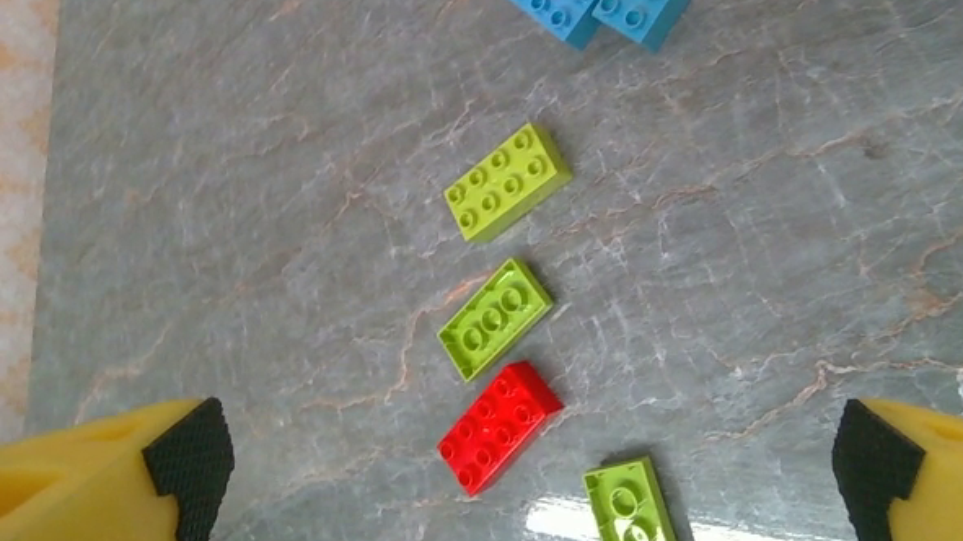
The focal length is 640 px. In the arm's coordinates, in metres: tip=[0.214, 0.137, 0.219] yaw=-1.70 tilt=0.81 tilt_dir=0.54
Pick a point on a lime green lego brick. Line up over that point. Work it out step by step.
Lime green lego brick: at (523, 170)
Where the gripper would land: (800, 336)
Error right in the picture ≈ -0.123 m
Error up in the picture ≈ 0.079 m
Picture right, in the arm's axes = (cos(yaw), sin(yaw)) = (cos(-1.70), sin(-1.70)) = (-0.129, -0.992)
Picture up, in the arm's axes = (-sin(yaw), cos(yaw)) = (0.992, -0.129)
Move = error right * picture right + error up * picture up = -0.123 * (-0.129, -0.992) + 0.079 * (0.992, -0.129) = (0.094, 0.112) m
New position = tip + move = (0.214, 0.137) + (0.094, 0.112) = (0.308, 0.249) m
Distance to move = sqrt(0.094^2 + 0.112^2) = 0.146 m
Lined up before the move (within 0.02 m)? 0.146 >= 0.02, so no
